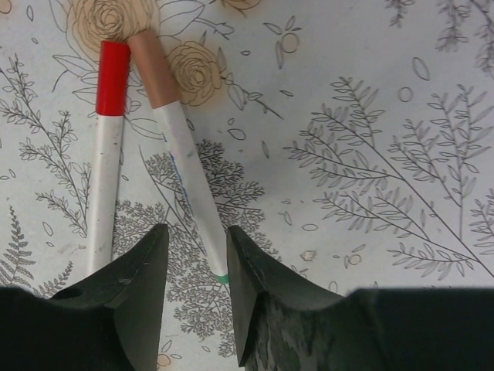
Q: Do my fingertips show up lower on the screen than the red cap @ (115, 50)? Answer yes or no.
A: Yes
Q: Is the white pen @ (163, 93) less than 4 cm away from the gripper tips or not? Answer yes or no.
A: No
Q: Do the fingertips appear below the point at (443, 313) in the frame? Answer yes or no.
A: No
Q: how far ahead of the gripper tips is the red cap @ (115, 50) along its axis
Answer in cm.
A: 5.2 cm
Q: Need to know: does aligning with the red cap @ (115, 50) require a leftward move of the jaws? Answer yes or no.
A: Yes
